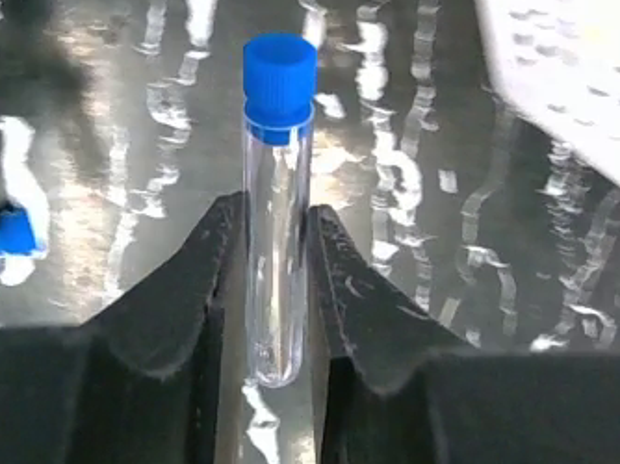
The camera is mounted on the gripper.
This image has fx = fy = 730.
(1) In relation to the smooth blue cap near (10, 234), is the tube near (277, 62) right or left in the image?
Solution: right
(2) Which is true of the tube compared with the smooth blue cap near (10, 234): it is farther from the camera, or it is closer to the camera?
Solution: closer
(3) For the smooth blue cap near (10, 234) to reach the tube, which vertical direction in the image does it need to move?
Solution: up
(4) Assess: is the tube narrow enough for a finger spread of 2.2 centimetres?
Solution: yes
